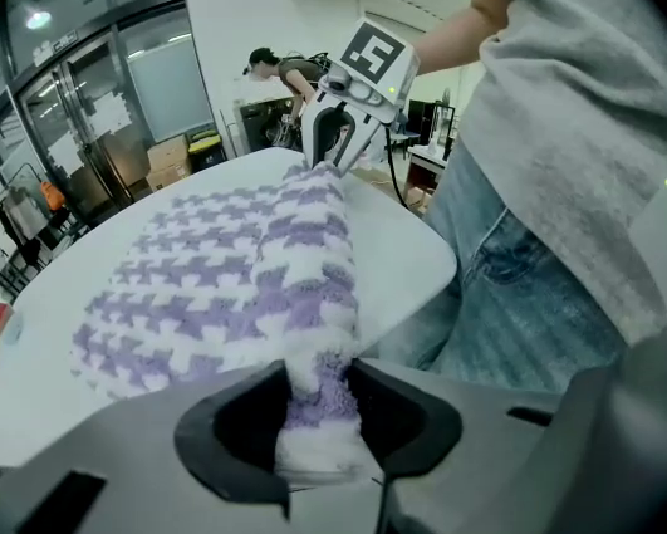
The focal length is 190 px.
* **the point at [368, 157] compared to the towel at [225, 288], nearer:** The towel at [225, 288]
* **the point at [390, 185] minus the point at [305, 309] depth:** 2229mm
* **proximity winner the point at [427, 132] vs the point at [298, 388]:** The point at [298, 388]
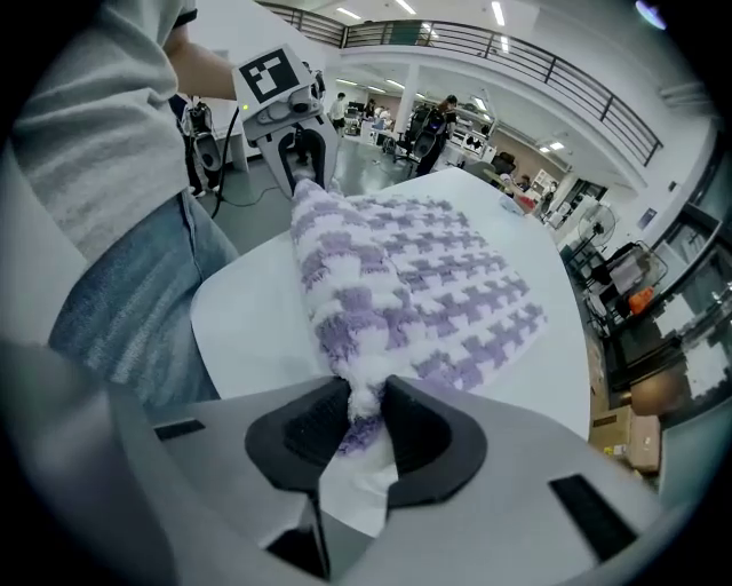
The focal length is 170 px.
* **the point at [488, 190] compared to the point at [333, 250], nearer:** The point at [333, 250]
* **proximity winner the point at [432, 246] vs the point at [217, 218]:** The point at [432, 246]
